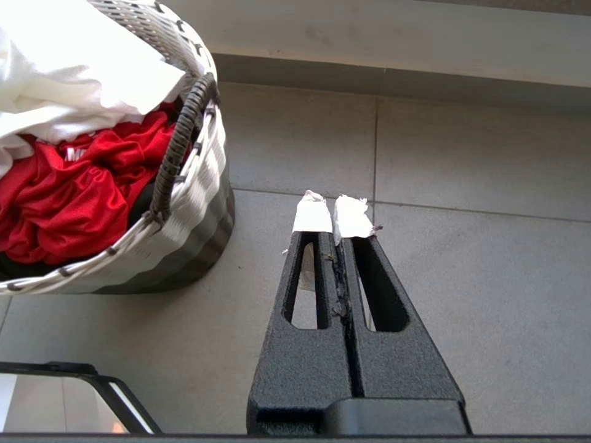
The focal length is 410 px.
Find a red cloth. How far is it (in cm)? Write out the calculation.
Position in the image: (63, 200)
Endpoints: (72, 141), (97, 252)
Span in the image = sqrt((97 - 72)^2 + (252 - 141)^2) = 114 px
Real span: about 10.1 cm
Depth = focal length * real span / span in the image = 410 * 10.1 / 114 = 36.3 cm
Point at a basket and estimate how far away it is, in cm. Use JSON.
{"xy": [170, 247], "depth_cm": 43.5}
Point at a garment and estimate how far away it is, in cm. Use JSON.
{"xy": [28, 68], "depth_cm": 32.3}
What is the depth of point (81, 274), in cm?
34.4
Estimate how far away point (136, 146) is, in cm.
37.9
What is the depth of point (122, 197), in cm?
36.5
